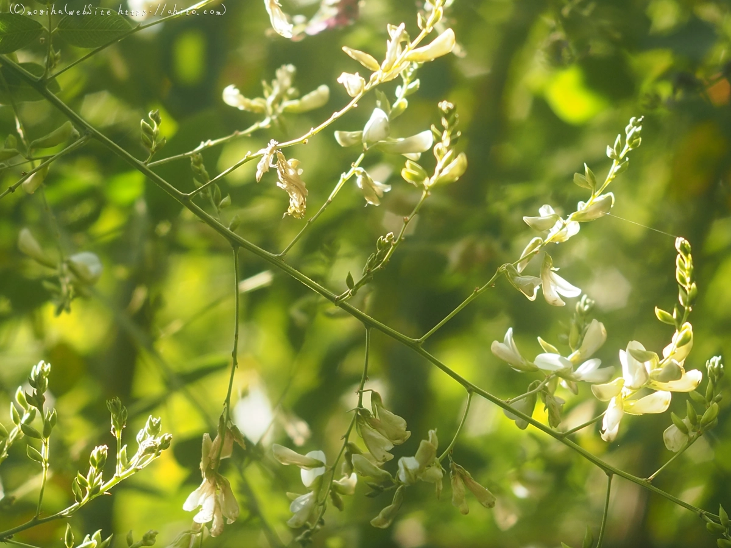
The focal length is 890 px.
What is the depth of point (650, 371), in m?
0.19
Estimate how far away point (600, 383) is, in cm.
19.2
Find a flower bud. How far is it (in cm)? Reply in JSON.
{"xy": [295, 458], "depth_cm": 20.0}
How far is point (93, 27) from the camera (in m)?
0.20
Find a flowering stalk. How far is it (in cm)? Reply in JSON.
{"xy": [326, 202], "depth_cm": 18.5}
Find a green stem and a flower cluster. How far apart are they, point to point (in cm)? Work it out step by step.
Green stem: pixel (235, 335), depth ≈ 18.6 cm
Flower cluster: pixel (214, 486), depth ≈ 19.1 cm
Offset in the image plane ≈ 3.3 cm
Depth offset = 19.1 - 18.6 = 0.5 cm
Straight-line distance = √(offset in the image plane² + depth offset²) = √(3.3² + 0.5²) = 3.3 cm
